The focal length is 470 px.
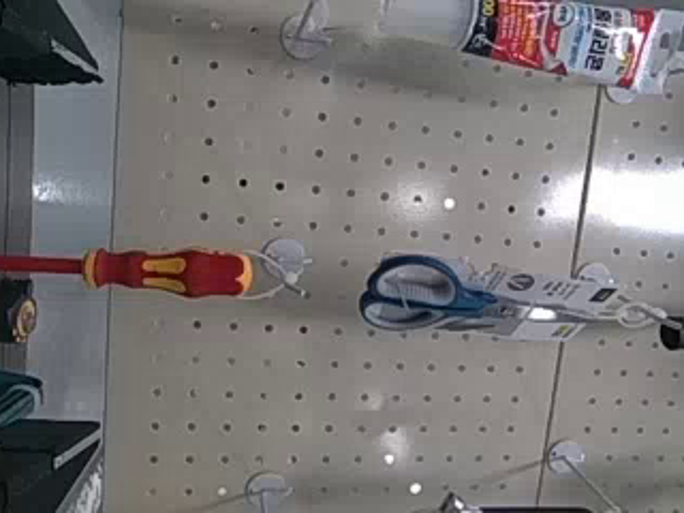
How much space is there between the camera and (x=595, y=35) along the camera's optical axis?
1.012 feet

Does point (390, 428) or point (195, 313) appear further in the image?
point (390, 428)

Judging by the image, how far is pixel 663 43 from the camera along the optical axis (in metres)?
0.325

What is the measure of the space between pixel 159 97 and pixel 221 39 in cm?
6.5

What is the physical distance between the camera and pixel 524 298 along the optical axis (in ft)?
1.051

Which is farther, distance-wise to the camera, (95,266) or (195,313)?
(195,313)

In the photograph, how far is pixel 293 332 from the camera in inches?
15.13

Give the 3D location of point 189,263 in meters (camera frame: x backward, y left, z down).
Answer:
(-0.280, 0.094, 0.005)

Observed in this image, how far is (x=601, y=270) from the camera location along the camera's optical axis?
1.421 ft

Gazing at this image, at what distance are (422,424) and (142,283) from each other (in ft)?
0.894

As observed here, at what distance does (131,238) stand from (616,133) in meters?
0.425

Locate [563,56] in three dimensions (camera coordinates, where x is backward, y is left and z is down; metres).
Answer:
(-0.309, -0.144, -0.131)

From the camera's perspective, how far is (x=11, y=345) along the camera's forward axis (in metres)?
0.742

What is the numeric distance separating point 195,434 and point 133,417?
0.052 meters

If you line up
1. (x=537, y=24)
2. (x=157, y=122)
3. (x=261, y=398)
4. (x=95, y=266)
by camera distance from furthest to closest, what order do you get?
(x=261, y=398) > (x=157, y=122) > (x=537, y=24) > (x=95, y=266)

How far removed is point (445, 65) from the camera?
1.268ft

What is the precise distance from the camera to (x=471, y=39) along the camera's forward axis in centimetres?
29.5

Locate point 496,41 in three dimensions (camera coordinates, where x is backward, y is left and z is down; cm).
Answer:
(-29.7, -9.7, -13.6)

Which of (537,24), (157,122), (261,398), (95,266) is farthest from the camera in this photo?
(261,398)

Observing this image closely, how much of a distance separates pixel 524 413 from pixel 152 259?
35.6cm

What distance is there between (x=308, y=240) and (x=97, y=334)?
804 millimetres

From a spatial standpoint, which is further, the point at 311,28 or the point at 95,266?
the point at 311,28

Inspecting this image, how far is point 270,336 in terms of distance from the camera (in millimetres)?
381
